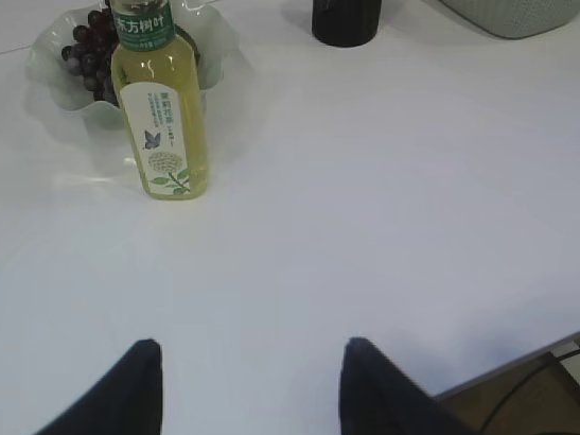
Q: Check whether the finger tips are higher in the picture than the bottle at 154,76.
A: No.
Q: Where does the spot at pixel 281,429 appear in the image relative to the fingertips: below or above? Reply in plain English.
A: In the image, the spot at pixel 281,429 is below the fingertips.
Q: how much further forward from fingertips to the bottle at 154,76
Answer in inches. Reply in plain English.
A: Ignoring sideways offset, the bottle at 154,76 is ahead of the fingertips along the gripper's axis by 12in.
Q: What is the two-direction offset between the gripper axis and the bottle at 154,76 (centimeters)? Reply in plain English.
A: Aligning the claw with the bottle at 154,76 in the tool frame takes 7cm left and 4cm up.
